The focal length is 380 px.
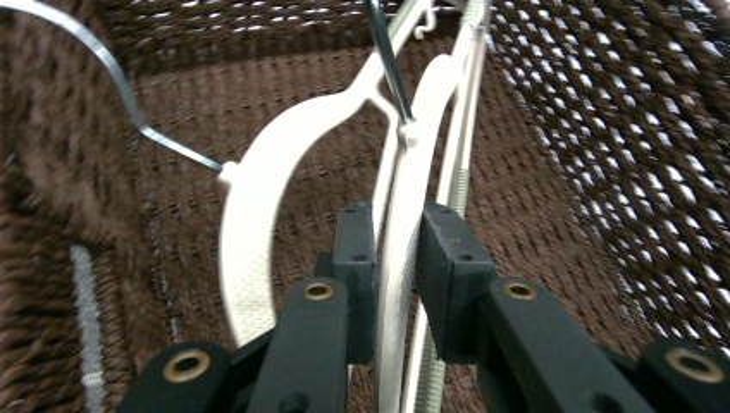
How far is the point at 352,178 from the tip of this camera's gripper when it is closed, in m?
0.109

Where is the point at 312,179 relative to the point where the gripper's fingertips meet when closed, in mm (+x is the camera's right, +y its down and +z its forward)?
(-40, -23, 100)

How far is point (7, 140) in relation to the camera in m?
0.087

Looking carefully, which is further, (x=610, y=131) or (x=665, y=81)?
(x=610, y=131)

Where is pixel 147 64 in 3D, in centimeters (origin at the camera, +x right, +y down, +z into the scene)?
(-12.7, -8.3, 21.6)

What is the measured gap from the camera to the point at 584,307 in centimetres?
21.6

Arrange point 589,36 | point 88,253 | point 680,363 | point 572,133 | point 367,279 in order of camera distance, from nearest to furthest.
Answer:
point 680,363, point 367,279, point 88,253, point 589,36, point 572,133

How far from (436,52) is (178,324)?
0.237m

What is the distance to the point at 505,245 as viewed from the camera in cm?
22.2

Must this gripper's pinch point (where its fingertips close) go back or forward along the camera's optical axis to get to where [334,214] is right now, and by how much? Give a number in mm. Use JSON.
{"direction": "forward", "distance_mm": 96}

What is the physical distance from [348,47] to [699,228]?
0.725 feet

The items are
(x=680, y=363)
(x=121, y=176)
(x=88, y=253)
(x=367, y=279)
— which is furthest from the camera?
(x=121, y=176)

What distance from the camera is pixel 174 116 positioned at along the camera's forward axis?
209 millimetres

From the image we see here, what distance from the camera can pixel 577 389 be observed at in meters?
0.048

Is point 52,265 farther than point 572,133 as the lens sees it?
No

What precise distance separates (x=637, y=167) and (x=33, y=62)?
25.8 cm

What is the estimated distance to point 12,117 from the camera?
0.300ft

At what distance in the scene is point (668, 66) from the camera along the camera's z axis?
175 millimetres

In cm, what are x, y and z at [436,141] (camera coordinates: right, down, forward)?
(4.6, -4.2, 24.2)

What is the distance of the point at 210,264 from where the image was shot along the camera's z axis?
186 mm

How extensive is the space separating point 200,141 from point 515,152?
0.644 ft

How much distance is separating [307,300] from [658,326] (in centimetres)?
22.8

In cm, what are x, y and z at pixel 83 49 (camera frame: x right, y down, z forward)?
(-11.4, -6.4, 15.0)

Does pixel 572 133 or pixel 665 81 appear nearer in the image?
pixel 665 81

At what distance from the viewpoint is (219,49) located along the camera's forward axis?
0.754 feet

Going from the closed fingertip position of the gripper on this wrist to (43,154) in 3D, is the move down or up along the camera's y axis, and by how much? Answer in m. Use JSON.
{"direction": "up", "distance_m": 0.022}

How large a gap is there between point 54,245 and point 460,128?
0.211 metres
